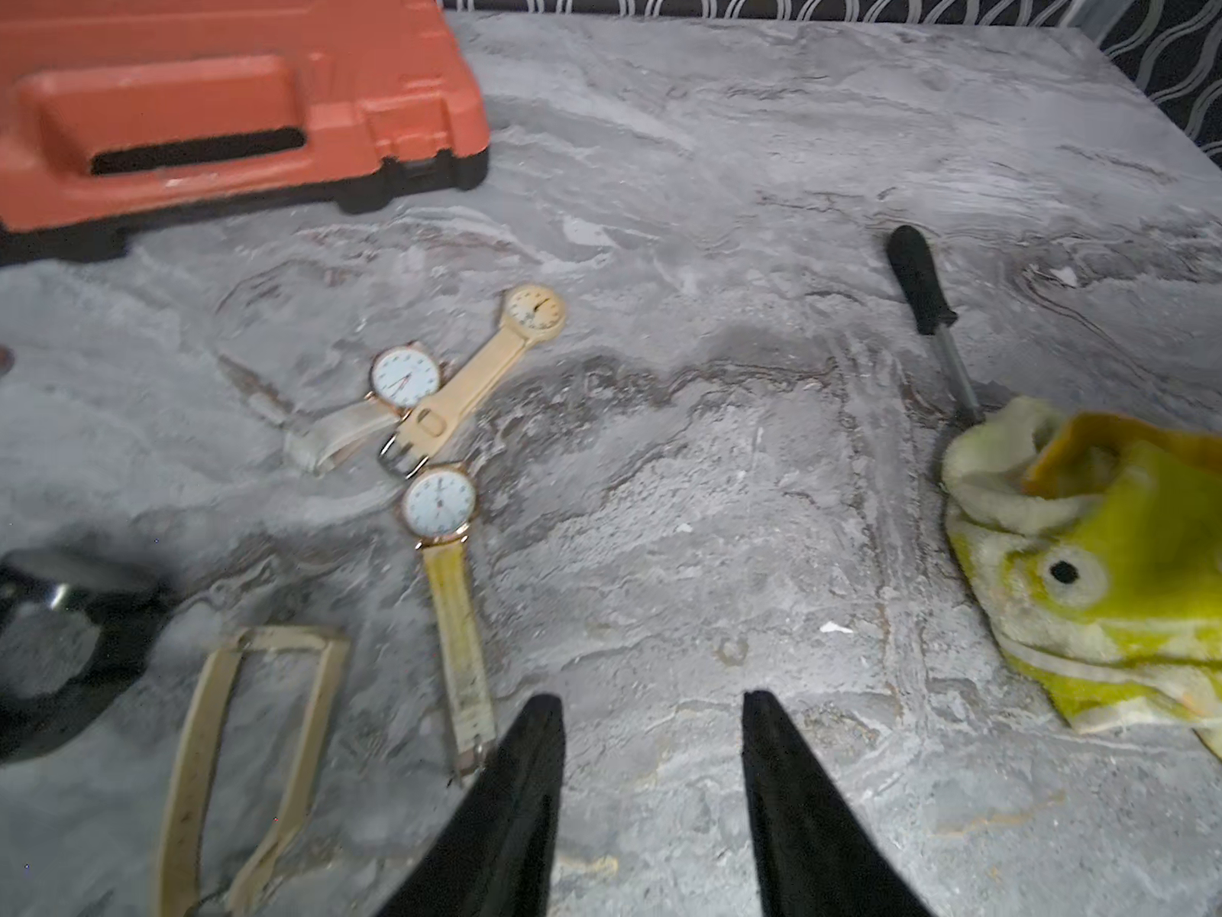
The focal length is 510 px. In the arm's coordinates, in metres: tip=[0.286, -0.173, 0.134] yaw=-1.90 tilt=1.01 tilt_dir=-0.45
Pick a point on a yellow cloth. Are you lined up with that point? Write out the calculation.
Yellow cloth: at (1129, 539)
Going straight down, the gripper lands at: (603, 739)
Gap right in the image ≈ 0.205 m
Gap up in the image ≈ 0.064 m
Image right, in the arm's axes = (cos(yaw), sin(yaw)) = (cos(-1.90), sin(-1.90)) = (-0.323, -0.946)
Image up, in the arm's axes = (-sin(yaw), cos(yaw)) = (0.946, -0.323)
Move = gap right × image right + gap up × image up = 0.205 × (-0.323, -0.946) + 0.064 × (0.946, -0.323) = (-0.006, -0.215) m
Target = tip + move = (0.286, -0.173) + (-0.006, -0.215) = (0.280, -0.388) m
Distance to move = √((-0.006)² + (-0.215)²) = 0.215 m
Lined up (within 0.02 m)? 0.215 ≥ 0.02, so no
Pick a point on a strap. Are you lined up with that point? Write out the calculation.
Strap: at (320, 447)
Going straight down, the gripper lands at: (603, 739)
Gap right in the image ≈ -0.129 m
Gap up in the image ≈ 0.104 m
Image right, in the arm's axes = (cos(yaw), sin(yaw)) = (cos(-1.90), sin(-1.90)) = (-0.323, -0.946)
Image up, in the arm's axes = (-sin(yaw), cos(yaw)) = (0.946, -0.323)
Move = gap right × image right + gap up × image up = -0.129 × (-0.323, -0.946) + 0.104 × (0.946, -0.323) = (0.140, 0.088) m
Target = tip + move = (0.286, -0.173) + (0.140, 0.088) = (0.426, -0.085) m
Distance to move = √(0.140² + 0.088²) = 0.165 m
Lined up (within 0.02 m)? 0.165 ≥ 0.02, so no
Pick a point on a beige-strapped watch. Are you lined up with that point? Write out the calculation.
Beige-strapped watch: at (534, 310)
Going straight down, the gripper lands at: (603, 739)
Gap right in the image ≈ -0.047 m
Gap up in the image ≈ 0.185 m
Image right, in the arm's axes = (cos(yaw), sin(yaw)) = (cos(-1.90), sin(-1.90)) = (-0.323, -0.946)
Image up, in the arm's axes = (-sin(yaw), cos(yaw)) = (0.946, -0.323)
Move = gap right × image right + gap up × image up = -0.047 × (-0.323, -0.946) + 0.185 × (0.946, -0.323) = (0.190, -0.015) m
Target = tip + move = (0.286, -0.173) + (0.190, -0.015) = (0.476, -0.188) m
Distance to move = √(0.190² + (-0.015)²) = 0.191 m
Lined up (within 0.02 m)? 0.191 ≥ 0.02, so no
